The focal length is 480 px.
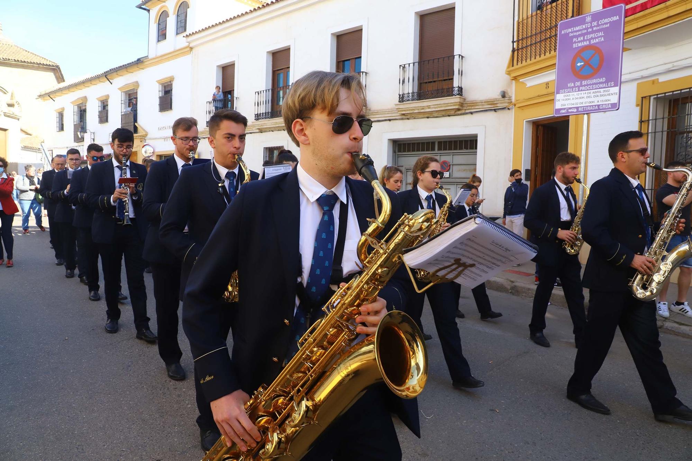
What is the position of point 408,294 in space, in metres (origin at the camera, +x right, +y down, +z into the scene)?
(0.25, 0.25, 1.91)

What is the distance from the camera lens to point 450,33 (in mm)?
12062

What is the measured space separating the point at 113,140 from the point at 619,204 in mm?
4758

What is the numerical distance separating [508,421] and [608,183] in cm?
190

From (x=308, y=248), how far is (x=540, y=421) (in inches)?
102

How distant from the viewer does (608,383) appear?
408cm

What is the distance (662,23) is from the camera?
7258 millimetres

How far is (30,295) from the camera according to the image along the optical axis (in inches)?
259

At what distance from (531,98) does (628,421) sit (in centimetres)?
821

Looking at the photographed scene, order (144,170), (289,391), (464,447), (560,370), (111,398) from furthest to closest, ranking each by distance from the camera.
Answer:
(144,170) > (560,370) > (111,398) > (464,447) > (289,391)

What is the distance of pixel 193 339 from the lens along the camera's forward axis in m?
1.65

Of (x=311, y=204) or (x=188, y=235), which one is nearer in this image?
(x=311, y=204)

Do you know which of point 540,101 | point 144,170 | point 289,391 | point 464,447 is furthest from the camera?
point 540,101

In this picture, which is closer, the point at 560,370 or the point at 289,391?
the point at 289,391

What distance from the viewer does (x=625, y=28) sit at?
7.72 meters

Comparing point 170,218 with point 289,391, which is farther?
point 170,218

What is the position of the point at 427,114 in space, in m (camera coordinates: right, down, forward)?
(2.08, -2.98, 12.35)

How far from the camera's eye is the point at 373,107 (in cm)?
1358

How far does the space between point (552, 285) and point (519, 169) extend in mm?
6085

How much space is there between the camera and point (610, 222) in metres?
3.62

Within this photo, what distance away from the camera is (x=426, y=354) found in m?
1.61

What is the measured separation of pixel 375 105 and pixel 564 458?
1170 cm

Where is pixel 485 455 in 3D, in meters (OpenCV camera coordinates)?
(0.85, 1.37, 2.92)
